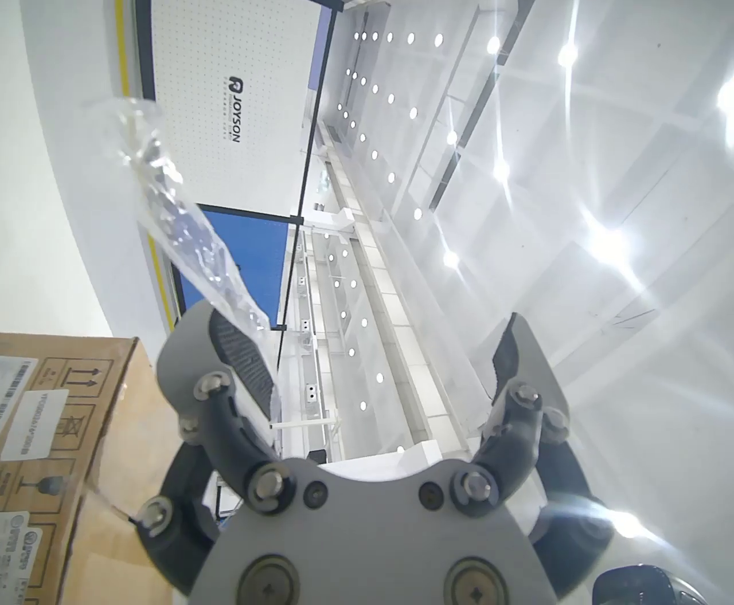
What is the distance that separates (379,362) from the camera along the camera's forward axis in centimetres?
942.9

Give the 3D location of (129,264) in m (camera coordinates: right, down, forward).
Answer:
(-1.693, -0.256, 1.808)

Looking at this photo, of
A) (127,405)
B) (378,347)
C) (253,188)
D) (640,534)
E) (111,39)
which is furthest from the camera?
(378,347)

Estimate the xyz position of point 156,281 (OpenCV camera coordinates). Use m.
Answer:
(-1.863, -0.180, 2.253)

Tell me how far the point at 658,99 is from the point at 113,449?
19.258 ft

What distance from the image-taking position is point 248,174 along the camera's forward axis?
2089 mm

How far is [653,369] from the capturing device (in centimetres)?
363.8

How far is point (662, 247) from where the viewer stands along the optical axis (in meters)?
3.591

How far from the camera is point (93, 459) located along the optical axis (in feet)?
0.538

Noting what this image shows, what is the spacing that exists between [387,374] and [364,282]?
3627 millimetres

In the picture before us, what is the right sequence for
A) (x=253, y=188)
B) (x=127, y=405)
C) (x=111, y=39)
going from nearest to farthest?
1. (x=127, y=405)
2. (x=111, y=39)
3. (x=253, y=188)

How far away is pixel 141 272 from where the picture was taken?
1.992 metres

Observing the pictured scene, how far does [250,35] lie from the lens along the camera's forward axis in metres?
1.543

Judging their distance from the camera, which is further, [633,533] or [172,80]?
[633,533]

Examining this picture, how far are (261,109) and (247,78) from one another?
185 mm

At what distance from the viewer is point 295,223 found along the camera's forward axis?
245.0 cm

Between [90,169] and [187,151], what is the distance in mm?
708

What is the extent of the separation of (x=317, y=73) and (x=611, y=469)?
6275 mm

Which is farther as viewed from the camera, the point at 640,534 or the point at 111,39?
the point at 640,534

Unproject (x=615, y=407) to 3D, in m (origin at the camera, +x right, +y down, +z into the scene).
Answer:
(3.731, 1.655, 4.065)

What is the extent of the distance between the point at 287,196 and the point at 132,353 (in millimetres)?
2327

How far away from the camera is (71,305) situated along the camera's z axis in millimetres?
368

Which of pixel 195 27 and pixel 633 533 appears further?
pixel 633 533
